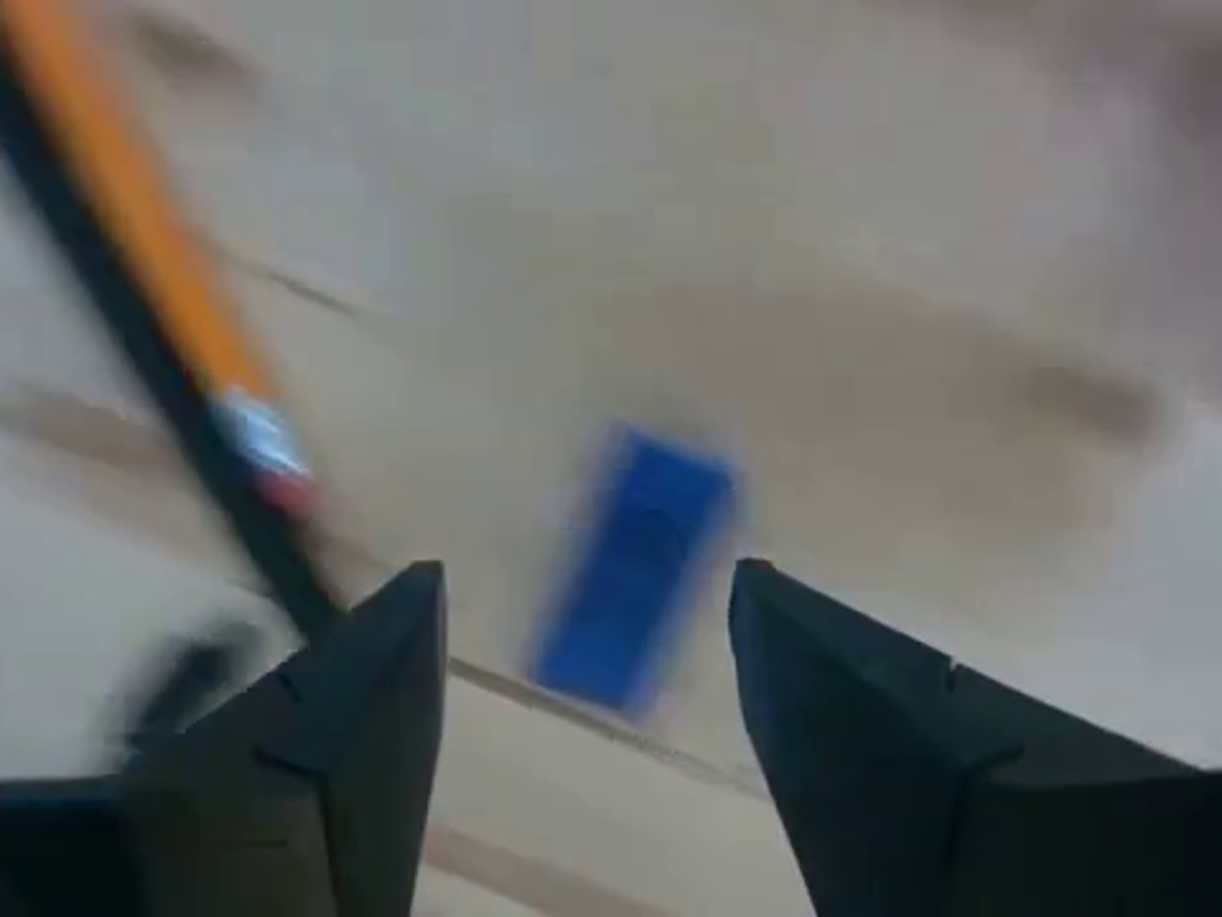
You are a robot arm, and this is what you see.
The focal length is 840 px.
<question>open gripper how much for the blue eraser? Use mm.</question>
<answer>19 millimetres.</answer>
